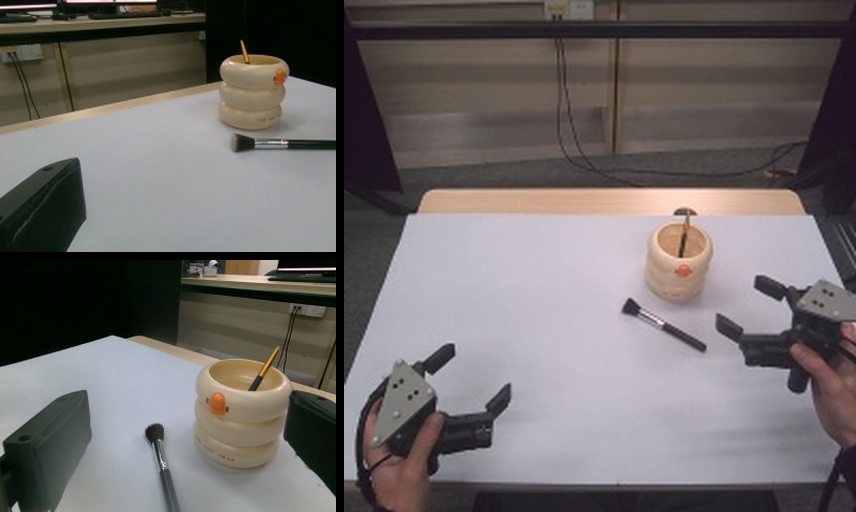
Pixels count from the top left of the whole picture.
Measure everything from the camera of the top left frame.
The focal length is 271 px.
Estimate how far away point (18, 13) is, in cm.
157.7
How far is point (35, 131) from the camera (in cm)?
41.8
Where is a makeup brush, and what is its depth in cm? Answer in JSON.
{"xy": [284, 142], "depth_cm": 36.6}
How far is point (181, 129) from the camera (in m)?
0.43
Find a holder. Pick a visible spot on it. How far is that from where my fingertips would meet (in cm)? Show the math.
Where the fingertips would meet: pixel (206, 167), depth: about 11.4 cm
Holder: pixel (253, 94), depth: about 38.8 cm
Forward = object depth - fingertip depth = 38.8 - 11.4 = 27.4 cm
Right of the fingertips: about 9.0 cm
Down from the fingertips: about -8.8 cm
Total distance = sqrt(forward^2 + right^2 + down^2) = sqrt(27.4^2 + 9.0^2 + (-8.8)^2) = 30.2 cm
